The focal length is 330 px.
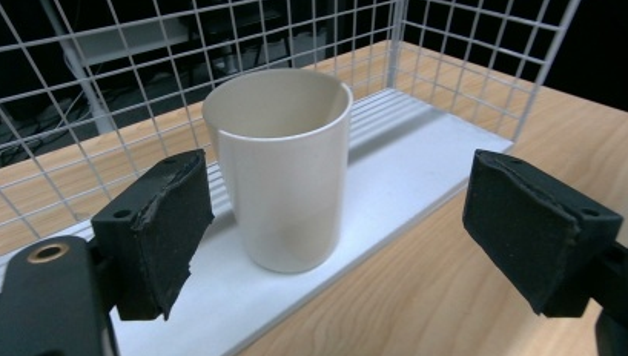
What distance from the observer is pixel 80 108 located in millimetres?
1686

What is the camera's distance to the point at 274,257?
0.629 feet

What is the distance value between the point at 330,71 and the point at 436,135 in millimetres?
211

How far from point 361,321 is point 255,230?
0.276 ft

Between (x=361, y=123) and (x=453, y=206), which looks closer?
(x=453, y=206)

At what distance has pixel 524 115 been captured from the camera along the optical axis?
29.1 centimetres

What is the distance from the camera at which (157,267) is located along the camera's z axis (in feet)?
0.240

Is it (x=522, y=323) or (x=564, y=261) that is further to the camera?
(x=522, y=323)

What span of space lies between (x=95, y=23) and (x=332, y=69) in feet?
5.712

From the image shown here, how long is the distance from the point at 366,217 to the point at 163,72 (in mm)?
2070

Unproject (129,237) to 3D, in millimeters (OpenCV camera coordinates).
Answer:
(-37, 12, 67)

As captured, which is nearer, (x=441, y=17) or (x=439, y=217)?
(x=439, y=217)

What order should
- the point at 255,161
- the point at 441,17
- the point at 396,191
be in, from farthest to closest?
the point at 441,17 → the point at 396,191 → the point at 255,161

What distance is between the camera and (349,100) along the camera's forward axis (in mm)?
157

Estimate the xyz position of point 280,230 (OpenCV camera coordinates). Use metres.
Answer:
(-0.018, 0.028, 0.173)

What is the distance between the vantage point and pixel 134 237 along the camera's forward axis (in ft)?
0.220

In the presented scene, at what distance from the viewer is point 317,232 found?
0.181 metres

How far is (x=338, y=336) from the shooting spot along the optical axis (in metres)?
0.190

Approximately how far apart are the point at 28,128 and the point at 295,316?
78.27 inches

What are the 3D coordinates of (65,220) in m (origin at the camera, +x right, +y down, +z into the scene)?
(-0.195, 0.033, 0.261)

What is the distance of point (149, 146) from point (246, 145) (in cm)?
24.7

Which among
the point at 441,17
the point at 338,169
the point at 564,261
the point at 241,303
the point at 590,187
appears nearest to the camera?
the point at 564,261

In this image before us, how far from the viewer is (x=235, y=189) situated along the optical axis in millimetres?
163
